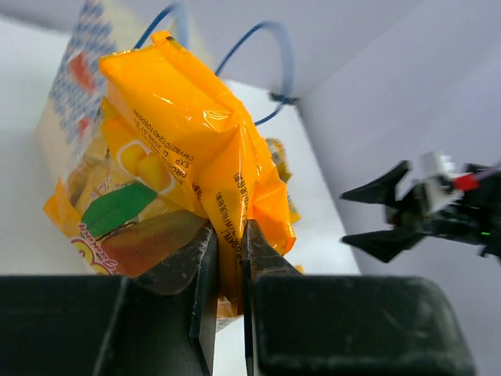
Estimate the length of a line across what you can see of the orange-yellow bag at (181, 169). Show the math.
Actual span ≈ 10.3 cm
Edge pixels: (95, 137), (288, 210)
Span in the image = √((288 - 95)² + (210 - 137)²) = 206 px
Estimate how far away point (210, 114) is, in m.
0.129
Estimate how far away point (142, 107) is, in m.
0.127
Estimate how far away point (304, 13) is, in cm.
70.2
